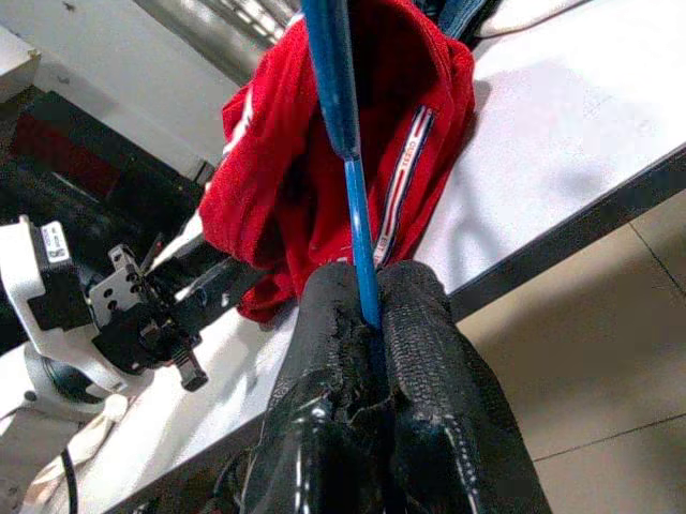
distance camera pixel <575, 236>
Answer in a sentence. Pixel <575, 236> has a depth from the camera of 0.16 m.
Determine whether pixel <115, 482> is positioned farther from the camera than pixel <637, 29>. Yes.
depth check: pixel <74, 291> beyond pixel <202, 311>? No.
